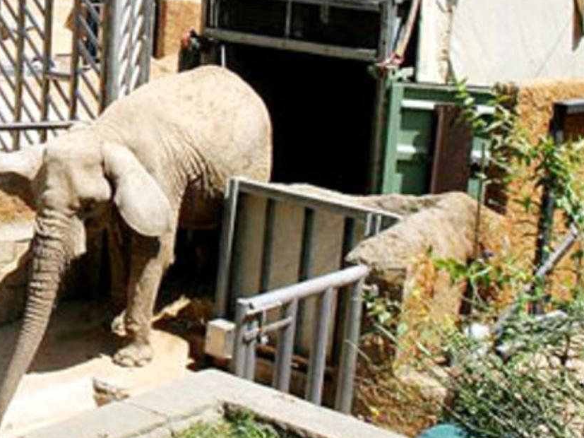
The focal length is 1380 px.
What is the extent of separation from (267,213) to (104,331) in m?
1.45

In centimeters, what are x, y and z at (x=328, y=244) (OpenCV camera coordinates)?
(22, 15, 844)

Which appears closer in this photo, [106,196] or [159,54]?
[106,196]

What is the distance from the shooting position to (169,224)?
29.1 ft

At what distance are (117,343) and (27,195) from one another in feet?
3.79

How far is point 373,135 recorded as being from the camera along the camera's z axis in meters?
9.56

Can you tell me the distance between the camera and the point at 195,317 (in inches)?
372

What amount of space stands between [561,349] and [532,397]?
0.33m

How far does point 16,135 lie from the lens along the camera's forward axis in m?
11.3

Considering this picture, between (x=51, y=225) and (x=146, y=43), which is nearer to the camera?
(x=51, y=225)

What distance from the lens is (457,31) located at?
9.96m

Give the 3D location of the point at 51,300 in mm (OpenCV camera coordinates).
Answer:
(-1424, 482, 8148)

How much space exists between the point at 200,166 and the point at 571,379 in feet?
18.7

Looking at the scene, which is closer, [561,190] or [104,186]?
[561,190]

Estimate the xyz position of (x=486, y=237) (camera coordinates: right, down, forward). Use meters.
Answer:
(1.07, 0.10, 7.66)

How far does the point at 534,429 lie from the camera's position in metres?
3.71

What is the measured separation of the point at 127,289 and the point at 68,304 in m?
0.69

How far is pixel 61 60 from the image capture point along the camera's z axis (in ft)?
51.9

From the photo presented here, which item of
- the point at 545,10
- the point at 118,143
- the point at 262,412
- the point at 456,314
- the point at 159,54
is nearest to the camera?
the point at 262,412

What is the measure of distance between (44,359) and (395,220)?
242 centimetres

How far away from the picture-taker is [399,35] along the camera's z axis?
9.59 m

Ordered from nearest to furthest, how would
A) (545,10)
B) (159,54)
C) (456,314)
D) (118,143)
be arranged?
(456,314) < (118,143) < (545,10) < (159,54)

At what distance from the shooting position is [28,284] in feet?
27.9
